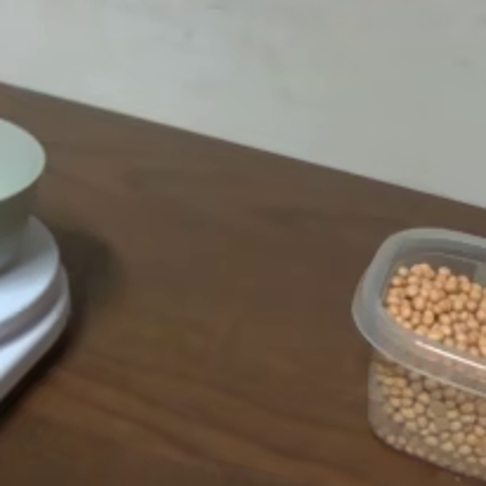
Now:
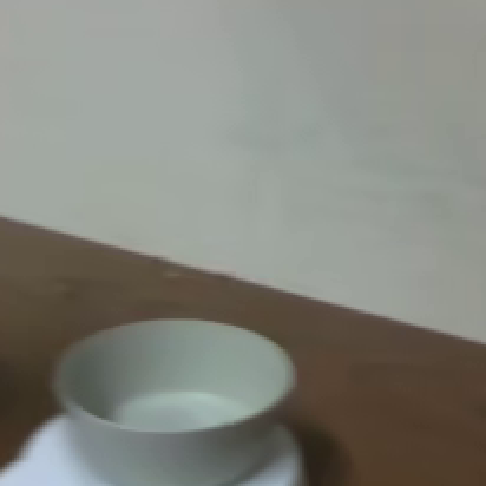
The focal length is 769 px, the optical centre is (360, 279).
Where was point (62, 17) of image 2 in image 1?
out of view
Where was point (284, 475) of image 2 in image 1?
[42, 274]
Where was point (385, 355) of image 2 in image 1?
[167, 161]
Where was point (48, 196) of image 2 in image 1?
out of view
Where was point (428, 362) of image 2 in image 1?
[214, 169]
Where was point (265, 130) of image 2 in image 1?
out of view
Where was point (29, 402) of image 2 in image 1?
out of view
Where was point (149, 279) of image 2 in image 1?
out of view
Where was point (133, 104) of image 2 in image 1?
out of view
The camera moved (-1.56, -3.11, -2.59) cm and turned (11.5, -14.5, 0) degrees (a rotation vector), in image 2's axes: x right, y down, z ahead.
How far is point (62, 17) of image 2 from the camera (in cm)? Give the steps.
In image 1: out of view, so can't triangulate
Depth ≈ 74.2 cm
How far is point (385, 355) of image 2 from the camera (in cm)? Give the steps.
In image 1: (167, 161)
Lens distortion: small
With the camera's turn undone = (167, 161) rotated by (-11.5, 14.5, 0) degrees = (367, 318)
Parallax in y = 318 - 355 = -37 px
Pixels from centre = 318 - 279 = 39 px
Depth = (focal length * move down - pixels from centre * move ahead) / parallax = (769 * (-3.11) - 39 * (-2.59)) / (-37) = (-2391.59 - (-101.01)) / (-37) = -2290.58 / (-37) = 61.9 cm
